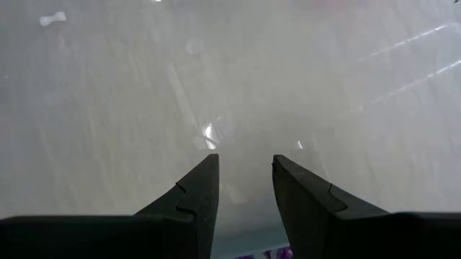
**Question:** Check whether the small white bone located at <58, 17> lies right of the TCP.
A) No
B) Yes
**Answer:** A) No

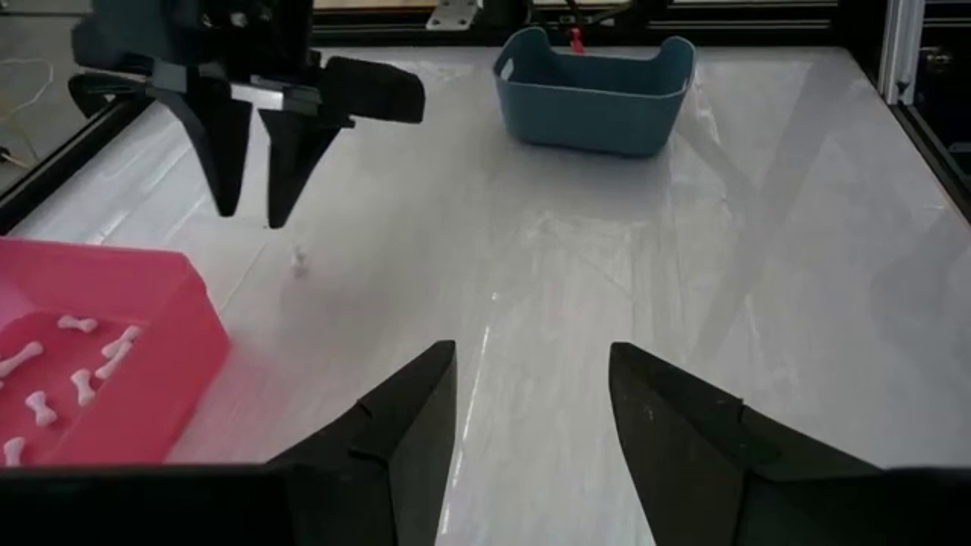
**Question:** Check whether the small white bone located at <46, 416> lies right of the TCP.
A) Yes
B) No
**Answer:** B) No

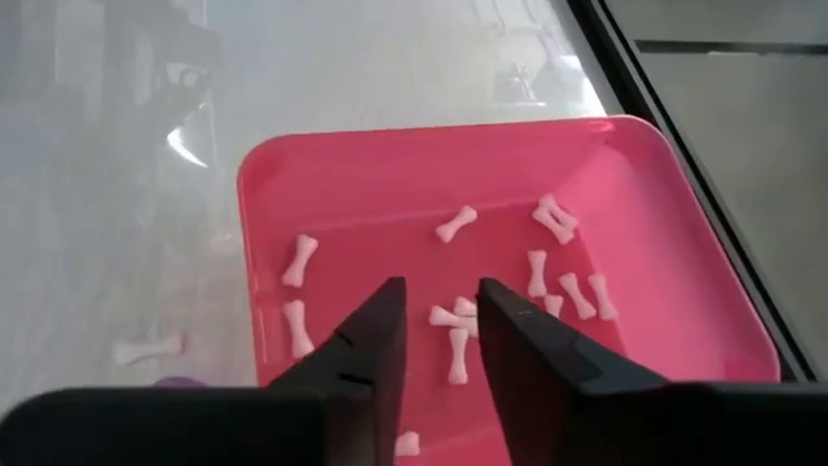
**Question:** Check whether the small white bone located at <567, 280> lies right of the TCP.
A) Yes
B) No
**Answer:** A) Yes

